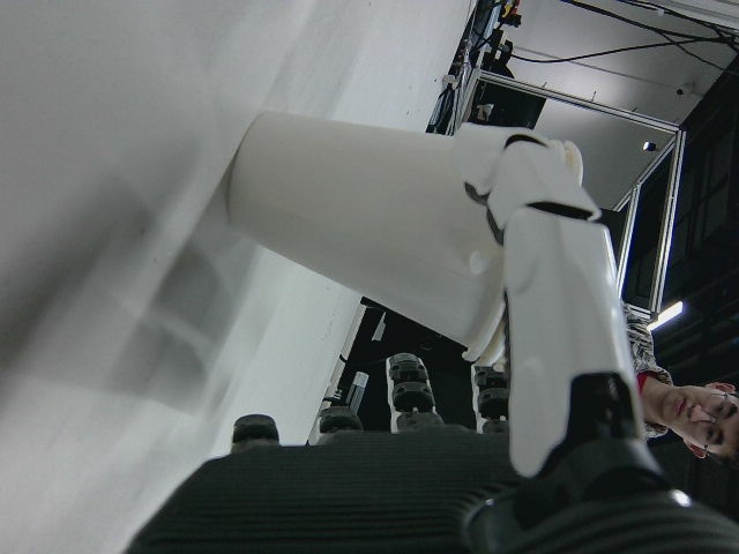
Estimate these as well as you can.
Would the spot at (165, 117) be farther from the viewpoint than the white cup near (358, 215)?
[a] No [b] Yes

[a] No

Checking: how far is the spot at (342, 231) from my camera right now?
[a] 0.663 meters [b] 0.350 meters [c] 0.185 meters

[c] 0.185 meters

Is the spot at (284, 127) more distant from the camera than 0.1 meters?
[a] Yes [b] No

[a] Yes

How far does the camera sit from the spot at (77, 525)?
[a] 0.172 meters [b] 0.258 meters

[a] 0.172 meters

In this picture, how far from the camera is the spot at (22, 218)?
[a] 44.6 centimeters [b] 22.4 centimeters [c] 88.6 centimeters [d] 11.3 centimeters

[d] 11.3 centimeters

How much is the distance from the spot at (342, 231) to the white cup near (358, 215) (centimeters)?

0.8 centimeters

